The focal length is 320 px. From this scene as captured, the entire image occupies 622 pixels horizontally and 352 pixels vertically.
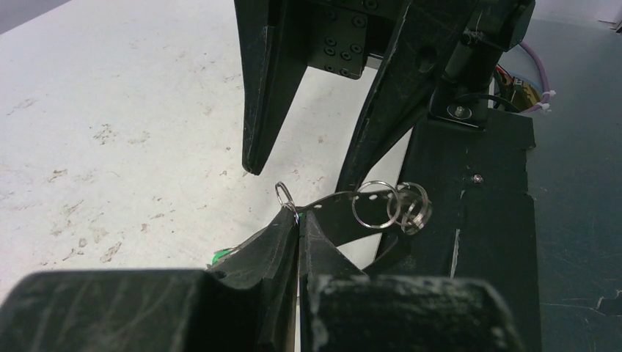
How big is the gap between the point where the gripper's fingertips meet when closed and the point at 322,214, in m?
0.013

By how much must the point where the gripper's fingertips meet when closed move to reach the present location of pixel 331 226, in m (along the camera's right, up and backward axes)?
(0.016, -0.006, -0.008)

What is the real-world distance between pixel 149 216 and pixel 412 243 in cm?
25.6

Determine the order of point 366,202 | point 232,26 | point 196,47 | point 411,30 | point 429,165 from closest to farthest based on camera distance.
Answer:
point 411,30
point 366,202
point 429,165
point 196,47
point 232,26

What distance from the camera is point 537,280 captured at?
272mm

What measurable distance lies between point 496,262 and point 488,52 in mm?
256

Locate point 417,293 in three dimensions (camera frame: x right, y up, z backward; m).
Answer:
(0.011, -0.011, -0.032)

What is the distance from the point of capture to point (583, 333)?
0.246 metres

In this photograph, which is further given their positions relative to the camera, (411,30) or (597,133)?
(597,133)

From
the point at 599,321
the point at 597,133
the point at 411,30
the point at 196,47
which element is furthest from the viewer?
the point at 196,47

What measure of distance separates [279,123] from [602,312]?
0.301 metres

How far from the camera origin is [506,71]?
0.473 metres

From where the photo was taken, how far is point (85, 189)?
1.097 ft

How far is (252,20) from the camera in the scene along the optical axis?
0.139m

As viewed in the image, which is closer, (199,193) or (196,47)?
(199,193)

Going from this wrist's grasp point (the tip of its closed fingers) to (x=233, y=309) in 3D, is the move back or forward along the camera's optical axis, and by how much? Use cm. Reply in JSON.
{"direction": "back", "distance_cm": 10.4}

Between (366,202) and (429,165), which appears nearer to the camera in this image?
(366,202)

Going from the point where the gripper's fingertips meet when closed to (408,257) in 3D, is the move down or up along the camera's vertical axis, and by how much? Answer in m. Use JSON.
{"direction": "down", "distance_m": 0.053}

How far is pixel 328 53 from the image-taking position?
17.9 cm

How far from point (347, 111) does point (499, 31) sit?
18.8 cm

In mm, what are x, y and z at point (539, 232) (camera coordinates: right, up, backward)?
(221, -51, -301)

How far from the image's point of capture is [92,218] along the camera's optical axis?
12.28 inches

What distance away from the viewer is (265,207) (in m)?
0.320

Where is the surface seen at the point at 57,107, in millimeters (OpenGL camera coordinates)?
(-337, 97, -419)

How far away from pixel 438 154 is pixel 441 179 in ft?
0.122

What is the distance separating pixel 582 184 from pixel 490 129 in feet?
0.364

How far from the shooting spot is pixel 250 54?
0.476ft
